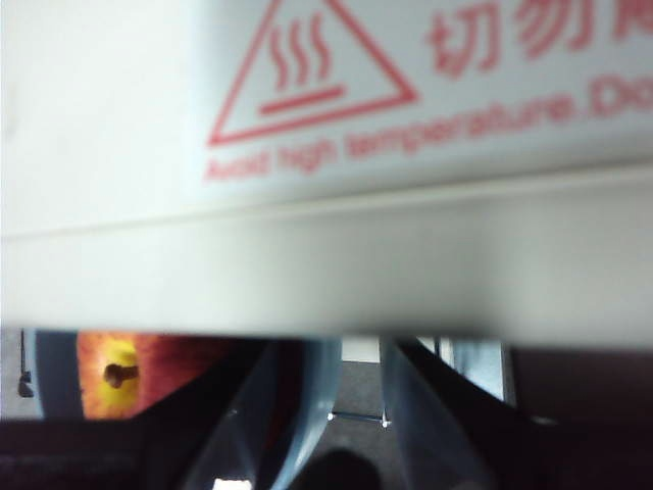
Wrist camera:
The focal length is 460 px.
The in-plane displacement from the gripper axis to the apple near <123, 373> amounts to 69 millimetres to the left and 21 millimetres down.
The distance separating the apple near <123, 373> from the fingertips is 73 millimetres.
